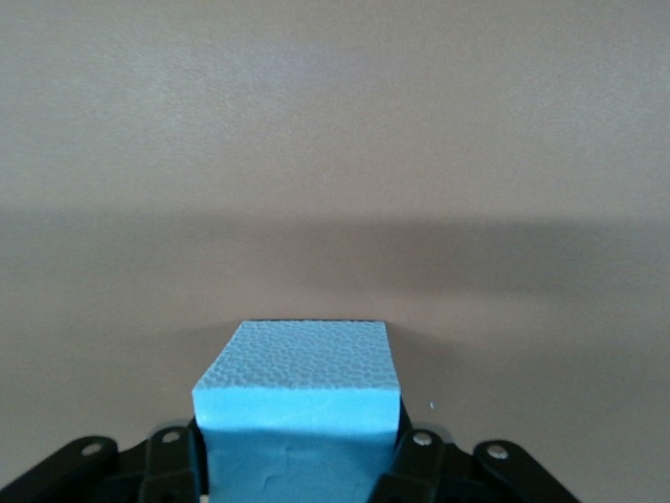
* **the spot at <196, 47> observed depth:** 5.9 inches.
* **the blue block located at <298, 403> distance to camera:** 4.7 inches.
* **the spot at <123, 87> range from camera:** 6.1 inches.
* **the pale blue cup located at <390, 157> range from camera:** Pale blue cup not found.
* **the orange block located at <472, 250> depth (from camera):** No orange block visible.
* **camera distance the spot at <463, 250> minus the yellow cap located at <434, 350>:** Not in frame.
